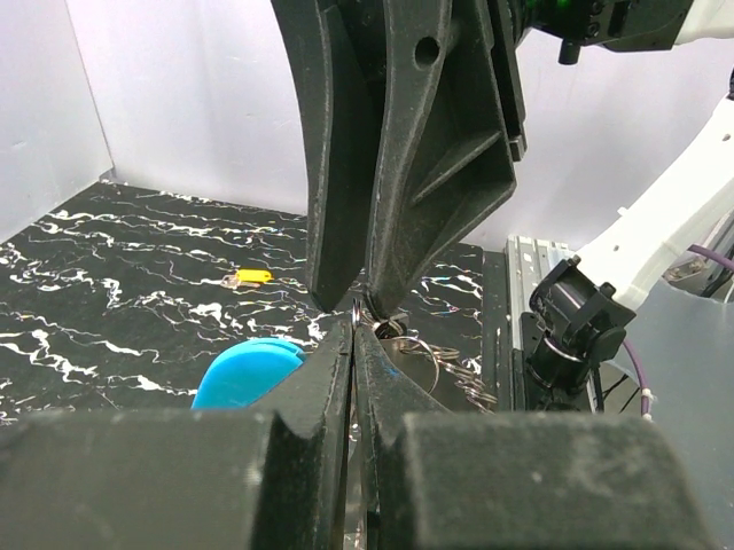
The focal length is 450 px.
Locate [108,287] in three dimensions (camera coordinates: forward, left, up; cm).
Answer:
(59.8, 33.6, -1.1)

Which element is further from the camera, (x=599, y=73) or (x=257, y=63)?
(x=257, y=63)

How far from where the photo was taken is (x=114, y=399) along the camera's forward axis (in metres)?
0.466

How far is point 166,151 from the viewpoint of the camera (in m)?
0.800

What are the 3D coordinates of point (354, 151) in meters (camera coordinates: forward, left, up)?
(0.165, 0.001, 0.046)

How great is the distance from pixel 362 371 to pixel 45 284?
0.650 metres

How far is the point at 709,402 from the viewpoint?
517mm

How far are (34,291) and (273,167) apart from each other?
0.391 metres

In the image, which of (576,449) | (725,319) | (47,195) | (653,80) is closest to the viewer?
(576,449)

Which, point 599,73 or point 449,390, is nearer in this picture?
point 449,390

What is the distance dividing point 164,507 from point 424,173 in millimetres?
135

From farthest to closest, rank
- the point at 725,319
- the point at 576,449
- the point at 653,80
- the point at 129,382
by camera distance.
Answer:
the point at 725,319 > the point at 653,80 > the point at 129,382 > the point at 576,449

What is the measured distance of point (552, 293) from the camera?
0.455m

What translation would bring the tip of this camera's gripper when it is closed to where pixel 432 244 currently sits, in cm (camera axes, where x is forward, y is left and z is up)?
(0.8, -2.8, 3.0)

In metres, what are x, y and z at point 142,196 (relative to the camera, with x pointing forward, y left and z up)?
(0.787, 0.380, 0.145)

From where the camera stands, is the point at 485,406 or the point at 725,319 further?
the point at 725,319

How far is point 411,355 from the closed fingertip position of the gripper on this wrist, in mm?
404

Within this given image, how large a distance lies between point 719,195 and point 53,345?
686mm

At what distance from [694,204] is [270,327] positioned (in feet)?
1.490

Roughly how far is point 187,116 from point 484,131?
2.308ft

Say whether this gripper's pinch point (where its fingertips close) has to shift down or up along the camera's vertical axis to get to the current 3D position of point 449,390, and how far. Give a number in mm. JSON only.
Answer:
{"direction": "down", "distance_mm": 107}

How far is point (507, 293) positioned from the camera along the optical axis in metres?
0.655

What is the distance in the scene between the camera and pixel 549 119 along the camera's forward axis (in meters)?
0.625

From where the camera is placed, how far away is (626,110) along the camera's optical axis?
59.6cm

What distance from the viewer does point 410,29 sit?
13.3 cm

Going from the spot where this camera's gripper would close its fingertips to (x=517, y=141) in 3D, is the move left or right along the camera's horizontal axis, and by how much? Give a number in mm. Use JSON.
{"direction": "right", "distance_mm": 63}

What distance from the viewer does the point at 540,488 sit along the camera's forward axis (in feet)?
0.100
